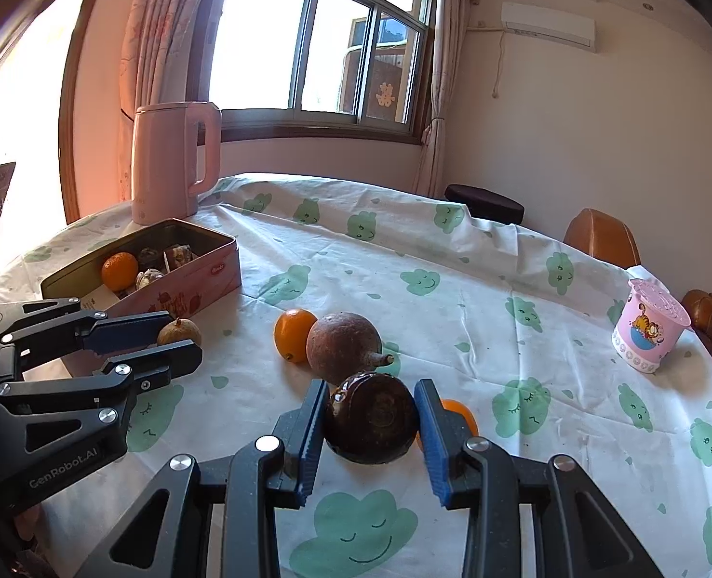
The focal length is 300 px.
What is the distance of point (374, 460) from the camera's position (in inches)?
3.75

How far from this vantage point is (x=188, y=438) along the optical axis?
5.44 inches

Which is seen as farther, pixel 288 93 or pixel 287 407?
pixel 288 93

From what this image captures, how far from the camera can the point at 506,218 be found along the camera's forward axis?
1.787 metres

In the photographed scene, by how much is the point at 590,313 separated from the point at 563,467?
0.361m

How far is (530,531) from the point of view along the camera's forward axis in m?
0.100

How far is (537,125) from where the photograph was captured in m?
1.737

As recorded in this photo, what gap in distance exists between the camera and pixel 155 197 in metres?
0.406

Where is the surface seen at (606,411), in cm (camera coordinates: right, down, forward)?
(21.9, 10.3, 17.2)

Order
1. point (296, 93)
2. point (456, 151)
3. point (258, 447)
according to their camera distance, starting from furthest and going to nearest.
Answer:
point (456, 151) → point (296, 93) → point (258, 447)

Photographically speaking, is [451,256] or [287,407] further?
[451,256]

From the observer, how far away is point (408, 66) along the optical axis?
70.90 inches

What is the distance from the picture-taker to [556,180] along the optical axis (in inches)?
70.95

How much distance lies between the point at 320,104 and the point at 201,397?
1.751 metres

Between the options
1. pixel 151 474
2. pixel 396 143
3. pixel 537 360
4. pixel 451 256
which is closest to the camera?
pixel 151 474

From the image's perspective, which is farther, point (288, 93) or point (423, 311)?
point (288, 93)

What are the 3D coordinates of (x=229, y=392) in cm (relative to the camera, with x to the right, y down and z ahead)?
(-8.4, 6.6, 17.3)

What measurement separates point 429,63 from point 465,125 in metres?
0.627

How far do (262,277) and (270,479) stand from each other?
25.5 centimetres

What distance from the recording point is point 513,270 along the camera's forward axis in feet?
1.128

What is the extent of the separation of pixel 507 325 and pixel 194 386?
0.279m

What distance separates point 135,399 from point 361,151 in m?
1.892

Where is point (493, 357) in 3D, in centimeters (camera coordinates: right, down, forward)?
(11.5, 5.7, 22.5)
